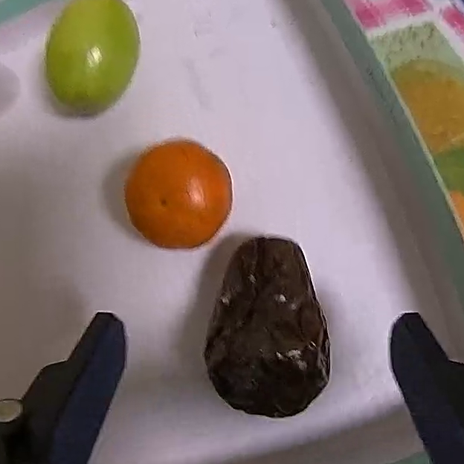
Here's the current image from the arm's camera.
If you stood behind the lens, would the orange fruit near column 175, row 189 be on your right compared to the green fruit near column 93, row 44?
yes
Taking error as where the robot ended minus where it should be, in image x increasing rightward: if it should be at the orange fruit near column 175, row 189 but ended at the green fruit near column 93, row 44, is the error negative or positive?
negative
